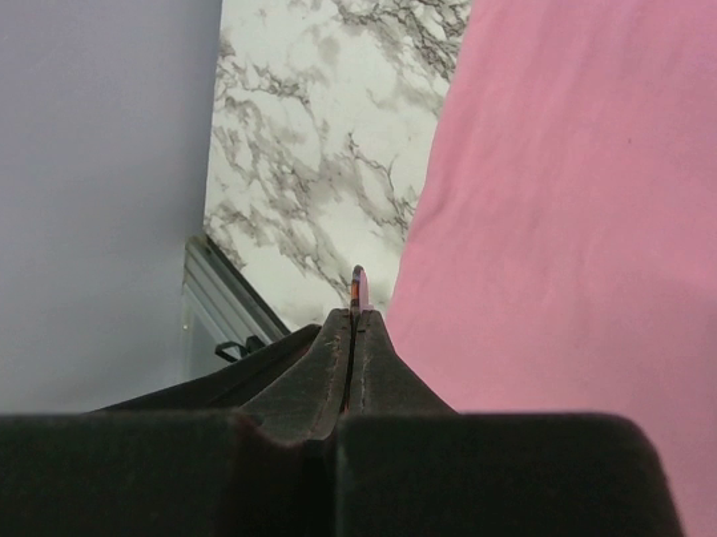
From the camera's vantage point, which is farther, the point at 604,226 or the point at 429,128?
the point at 429,128

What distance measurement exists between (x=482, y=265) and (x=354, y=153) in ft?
0.478

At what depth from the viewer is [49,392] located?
71.6 centimetres

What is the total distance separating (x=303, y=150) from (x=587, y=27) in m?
0.271

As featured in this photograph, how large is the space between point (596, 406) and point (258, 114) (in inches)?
15.73

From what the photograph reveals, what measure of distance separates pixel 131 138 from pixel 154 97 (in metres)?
0.055

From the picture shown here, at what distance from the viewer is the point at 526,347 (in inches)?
12.32

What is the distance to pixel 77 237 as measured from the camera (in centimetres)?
62.3

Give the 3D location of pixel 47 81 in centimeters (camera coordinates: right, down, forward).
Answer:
(-30.7, -18.5, 51.9)

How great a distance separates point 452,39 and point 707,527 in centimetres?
29.7

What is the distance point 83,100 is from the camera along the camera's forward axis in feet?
1.791

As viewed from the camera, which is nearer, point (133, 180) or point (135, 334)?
point (133, 180)

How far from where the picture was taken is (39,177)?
0.562m

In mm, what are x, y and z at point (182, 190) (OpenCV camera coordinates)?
(-222, -99, 668)

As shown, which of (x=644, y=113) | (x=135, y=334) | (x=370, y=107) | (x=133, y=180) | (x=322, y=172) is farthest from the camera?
(x=135, y=334)

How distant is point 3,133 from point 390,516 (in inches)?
24.55

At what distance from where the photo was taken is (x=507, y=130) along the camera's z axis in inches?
11.65

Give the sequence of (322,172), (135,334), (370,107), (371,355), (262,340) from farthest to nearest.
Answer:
(135,334), (262,340), (322,172), (370,107), (371,355)

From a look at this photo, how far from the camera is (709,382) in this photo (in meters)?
0.234

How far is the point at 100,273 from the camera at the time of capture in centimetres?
66.6

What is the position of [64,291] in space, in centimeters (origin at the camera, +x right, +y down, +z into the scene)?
(-36.0, 2.8, 65.1)

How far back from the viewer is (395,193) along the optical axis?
1.249 ft

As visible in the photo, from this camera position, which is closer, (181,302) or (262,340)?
(262,340)
